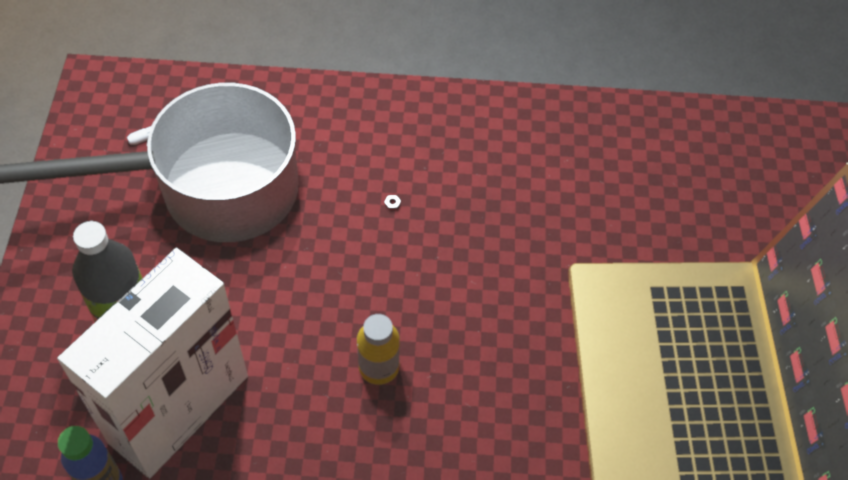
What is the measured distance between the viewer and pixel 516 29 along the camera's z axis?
8.936 feet

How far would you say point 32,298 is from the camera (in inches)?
48.96

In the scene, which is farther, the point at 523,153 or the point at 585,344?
the point at 523,153

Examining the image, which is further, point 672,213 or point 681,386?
point 672,213

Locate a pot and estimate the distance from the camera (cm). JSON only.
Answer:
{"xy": [205, 161], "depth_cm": 134.9}

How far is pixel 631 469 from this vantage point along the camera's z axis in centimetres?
113.9

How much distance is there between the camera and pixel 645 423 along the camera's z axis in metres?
1.167

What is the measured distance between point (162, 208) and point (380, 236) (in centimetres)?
26.9

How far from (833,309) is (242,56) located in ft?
6.056

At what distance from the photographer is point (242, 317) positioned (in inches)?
48.72

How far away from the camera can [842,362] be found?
1.086m

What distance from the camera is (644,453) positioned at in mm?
1149

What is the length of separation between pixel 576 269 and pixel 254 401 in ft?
1.320

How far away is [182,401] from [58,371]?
0.628 feet

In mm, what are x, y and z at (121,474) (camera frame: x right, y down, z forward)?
(-318, 247, 1133)

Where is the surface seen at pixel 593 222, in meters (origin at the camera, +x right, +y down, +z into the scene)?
(0.208, -0.021, 1.320)

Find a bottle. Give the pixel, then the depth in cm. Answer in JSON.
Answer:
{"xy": [86, 456], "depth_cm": 103.8}

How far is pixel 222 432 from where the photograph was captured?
116.2 centimetres

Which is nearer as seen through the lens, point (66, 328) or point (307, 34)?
point (66, 328)
